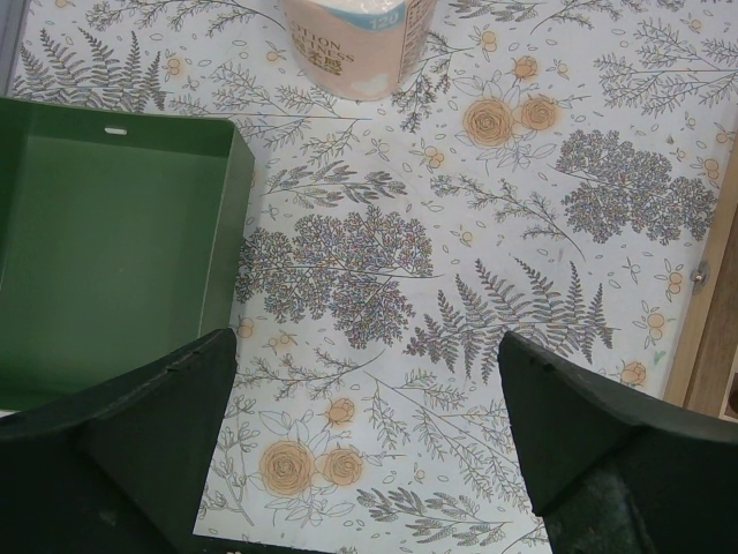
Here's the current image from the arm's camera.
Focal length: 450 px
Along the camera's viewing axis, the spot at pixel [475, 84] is 14.0 inches out.
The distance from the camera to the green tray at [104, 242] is 13.3 inches.
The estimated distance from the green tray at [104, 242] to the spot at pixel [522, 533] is 14.8 inches.
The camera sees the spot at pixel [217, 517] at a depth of 12.6 inches.
